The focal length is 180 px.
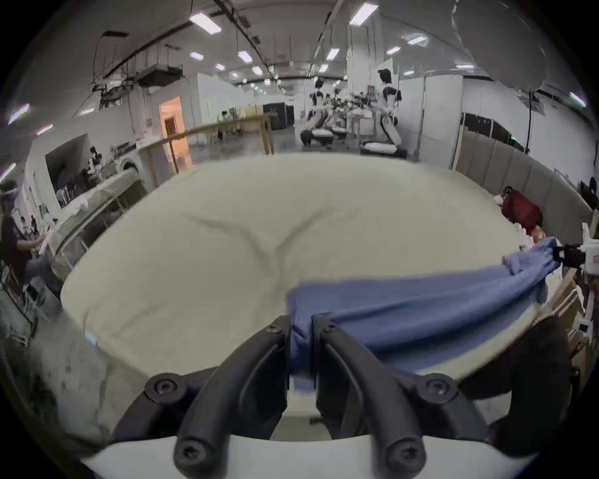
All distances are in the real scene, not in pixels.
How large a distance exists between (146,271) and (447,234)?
733 millimetres

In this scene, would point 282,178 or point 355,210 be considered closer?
point 355,210

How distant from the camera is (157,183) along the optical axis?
1855mm

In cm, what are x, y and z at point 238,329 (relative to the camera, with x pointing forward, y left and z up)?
(21.2, 8.3, -12.1)

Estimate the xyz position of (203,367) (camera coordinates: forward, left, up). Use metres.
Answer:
(0.166, 0.122, -0.163)

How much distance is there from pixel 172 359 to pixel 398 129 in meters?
4.702

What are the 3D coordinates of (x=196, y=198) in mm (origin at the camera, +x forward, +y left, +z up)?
(569, 378, 154)

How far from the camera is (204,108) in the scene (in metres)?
4.776

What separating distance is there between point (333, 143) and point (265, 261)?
14.106 feet

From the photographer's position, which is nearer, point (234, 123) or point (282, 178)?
point (282, 178)

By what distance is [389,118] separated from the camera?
77.23 inches

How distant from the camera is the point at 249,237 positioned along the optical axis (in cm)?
36.9

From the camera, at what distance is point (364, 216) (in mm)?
424

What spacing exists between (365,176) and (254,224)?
0.507 meters

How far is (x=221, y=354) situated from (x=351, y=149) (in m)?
3.839

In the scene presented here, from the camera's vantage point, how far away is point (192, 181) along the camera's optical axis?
75.6 cm

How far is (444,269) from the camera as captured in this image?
0.274 metres

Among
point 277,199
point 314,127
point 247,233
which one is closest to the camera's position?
point 247,233

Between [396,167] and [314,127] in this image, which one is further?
[314,127]

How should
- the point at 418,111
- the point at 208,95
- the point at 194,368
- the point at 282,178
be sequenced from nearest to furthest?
the point at 194,368 → the point at 282,178 → the point at 418,111 → the point at 208,95

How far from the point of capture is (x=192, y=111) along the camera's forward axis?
461.5 centimetres

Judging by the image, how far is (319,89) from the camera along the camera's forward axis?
9.024 feet

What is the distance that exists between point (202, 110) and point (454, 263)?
769.4 centimetres
